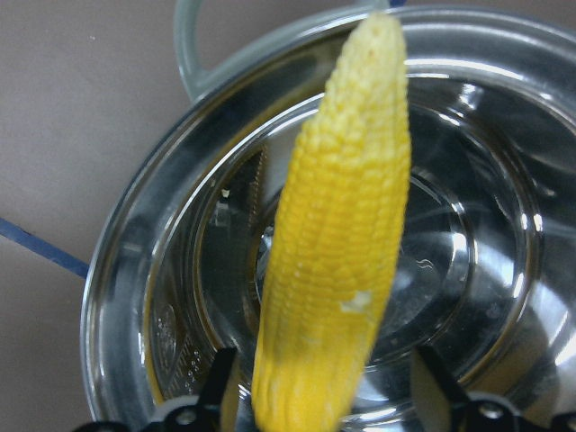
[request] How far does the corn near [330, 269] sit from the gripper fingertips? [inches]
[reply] 1.7 in.
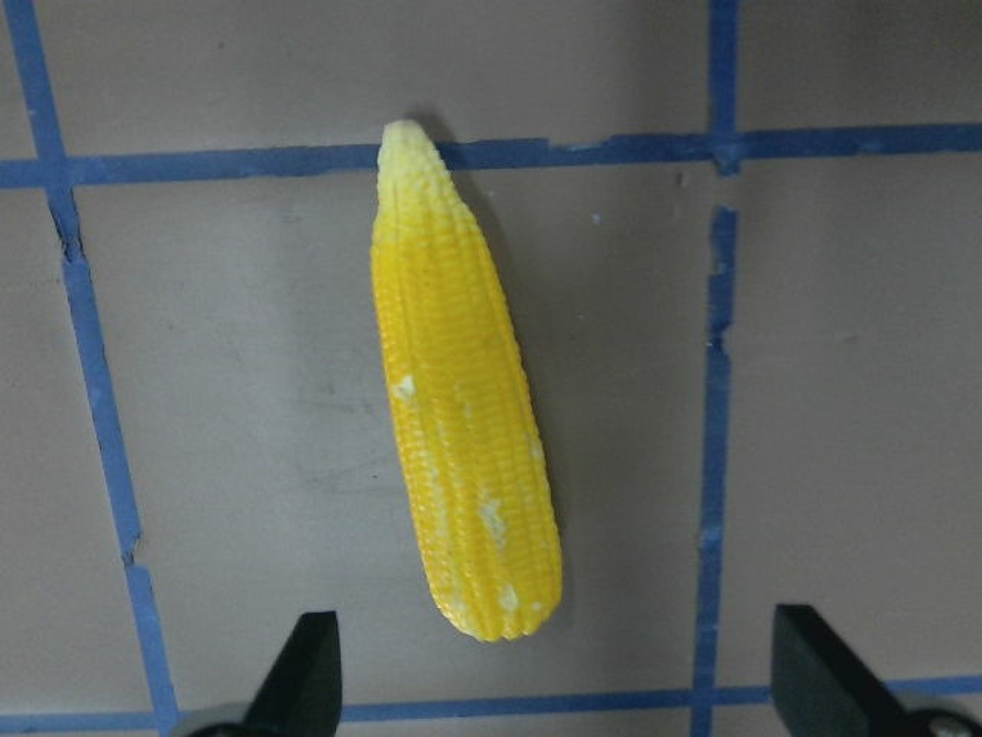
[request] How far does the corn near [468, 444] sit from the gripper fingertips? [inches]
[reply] 3.6 in.
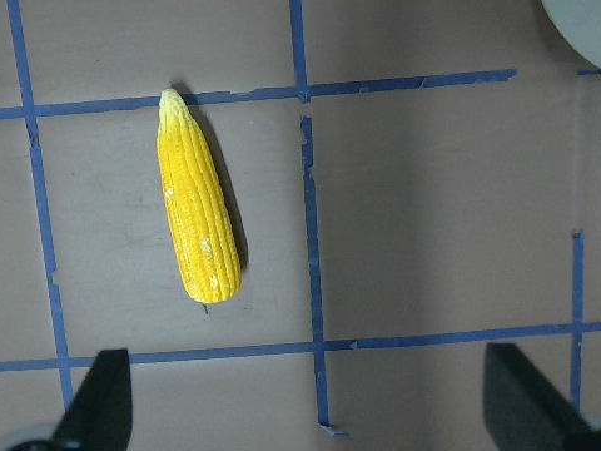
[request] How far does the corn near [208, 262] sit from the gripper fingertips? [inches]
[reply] 13.7 in.
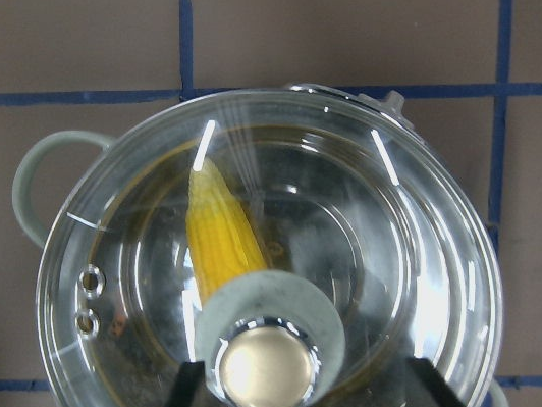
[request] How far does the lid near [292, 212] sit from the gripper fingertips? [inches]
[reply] 6.7 in.
